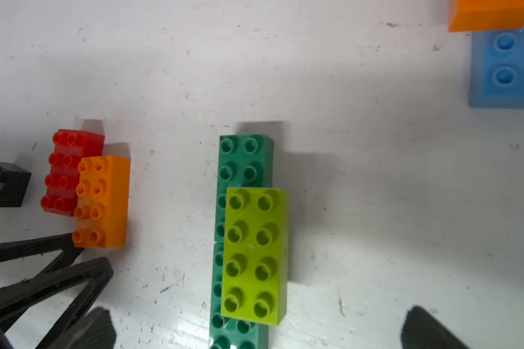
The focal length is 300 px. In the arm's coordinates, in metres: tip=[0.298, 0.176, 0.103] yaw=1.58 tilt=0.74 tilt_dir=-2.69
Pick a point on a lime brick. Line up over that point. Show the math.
Lime brick: pixel (254, 255)
Where the gripper would land: (313, 274)
Gap right in the image: about -0.023 m
Gap up in the image: about 0.013 m
Image right, in the arm's axes = (cos(yaw), sin(yaw)) = (cos(1.58), sin(1.58)) = (-0.009, 1.000)
Image up, in the arm's axes = (-sin(yaw), cos(yaw)) = (-1.000, -0.009)
Move = gap right * image right + gap up * image up = -0.023 * (-0.009, 1.000) + 0.013 * (-1.000, -0.009) = (-0.013, -0.023) m
Target = tip + move = (0.298, 0.176) + (-0.013, -0.023) = (0.285, 0.153) m
Distance to move = sqrt((-0.013)^2 + (-0.023)^2) = 0.026 m
Lined up already (within 0.02 m)? 0.026 >= 0.02, so no
